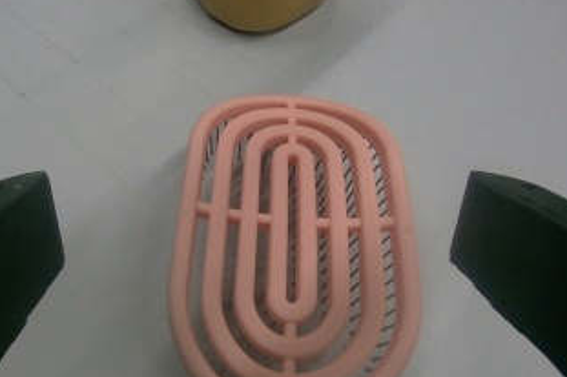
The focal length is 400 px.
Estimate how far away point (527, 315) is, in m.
0.074
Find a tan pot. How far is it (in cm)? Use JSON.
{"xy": [254, 11], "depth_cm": 19.2}
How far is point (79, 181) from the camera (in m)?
0.166
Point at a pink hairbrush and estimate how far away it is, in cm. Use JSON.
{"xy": [294, 281], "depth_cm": 12.2}
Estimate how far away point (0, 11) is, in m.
0.209
